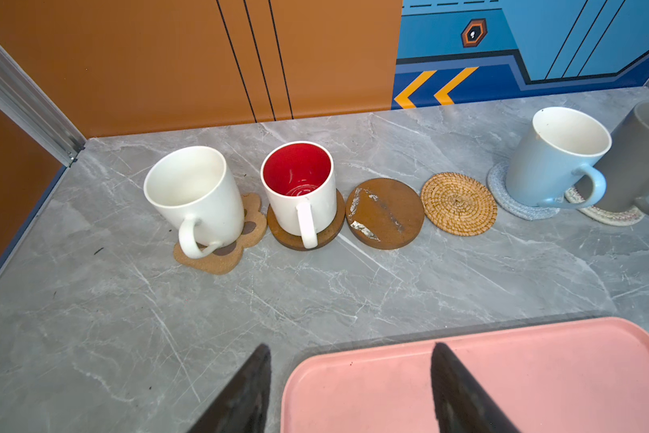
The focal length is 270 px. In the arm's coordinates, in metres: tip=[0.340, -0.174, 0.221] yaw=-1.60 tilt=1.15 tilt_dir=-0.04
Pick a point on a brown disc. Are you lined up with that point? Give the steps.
Brown disc: at (383, 207)
Where the gripper would land, going straight down: (345, 411)
Error right in the picture: about 0.053 m
Error up in the picture: about 0.217 m
Picture right, in the arm's axes = (cos(yaw), sin(yaw)) = (cos(-1.60), sin(-1.60)) = (-0.029, -1.000)
Picture up, in the arm's axes = (-sin(yaw), cos(yaw)) = (1.000, -0.029)
Move = error right * picture right + error up * picture up = 0.053 * (-0.029, -1.000) + 0.217 * (1.000, -0.029) = (0.215, -0.059) m
New position = tip + move = (0.340, -0.174) + (0.215, -0.059) = (0.555, -0.233) m
Length of the move = sqrt(0.215^2 + (-0.059)^2) = 0.223 m
Lined up (within 0.02 m)? 0.223 >= 0.02, so no
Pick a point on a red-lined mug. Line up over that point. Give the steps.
Red-lined mug: at (298, 167)
Where the gripper would land, going straight down: (345, 411)
Error right in the picture: about -0.061 m
Error up in the picture: about 0.236 m
Picture right, in the arm's axes = (cos(yaw), sin(yaw)) = (cos(-1.60), sin(-1.60)) = (-0.029, -1.000)
Picture up, in the arm's axes = (-sin(yaw), cos(yaw)) = (1.000, -0.029)
Move = error right * picture right + error up * picture up = -0.061 * (-0.029, -1.000) + 0.236 * (1.000, -0.029) = (0.238, 0.054) m
New position = tip + move = (0.340, -0.174) + (0.238, 0.054) = (0.578, -0.120) m
Length of the move = sqrt(0.238^2 + 0.054^2) = 0.244 m
Already lined up (within 0.02 m)? 0.244 >= 0.02, so no
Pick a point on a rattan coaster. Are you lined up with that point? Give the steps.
Rattan coaster: at (458, 202)
Where the gripper would land, going straight down: (345, 411)
Error right in the picture: about 0.163 m
Error up in the picture: about 0.228 m
Picture right, in the arm's axes = (cos(yaw), sin(yaw)) = (cos(-1.60), sin(-1.60)) = (-0.029, -1.000)
Picture up, in the arm's axes = (-sin(yaw), cos(yaw)) = (1.000, -0.029)
Move = error right * picture right + error up * picture up = 0.163 * (-0.029, -1.000) + 0.228 * (1.000, -0.029) = (0.223, -0.170) m
New position = tip + move = (0.340, -0.174) + (0.223, -0.170) = (0.563, -0.344) m
Length of the move = sqrt(0.223^2 + (-0.170)^2) = 0.280 m
Lined up (within 0.02 m)? 0.280 >= 0.02, so no
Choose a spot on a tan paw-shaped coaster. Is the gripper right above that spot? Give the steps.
Tan paw-shaped coaster: at (221, 261)
Where the gripper would land, going straight down: (345, 411)
Error right in the picture: about -0.156 m
Error up in the picture: about 0.146 m
Picture right, in the arm's axes = (cos(yaw), sin(yaw)) = (cos(-1.60), sin(-1.60)) = (-0.029, -1.000)
Picture up, in the arm's axes = (-sin(yaw), cos(yaw)) = (1.000, -0.029)
Move = error right * picture right + error up * picture up = -0.156 * (-0.029, -1.000) + 0.146 * (1.000, -0.029) = (0.151, 0.152) m
New position = tip + move = (0.340, -0.174) + (0.151, 0.152) = (0.491, -0.022) m
Length of the move = sqrt(0.151^2 + 0.152^2) = 0.214 m
Lined up (within 0.02 m)? 0.214 >= 0.02, so no
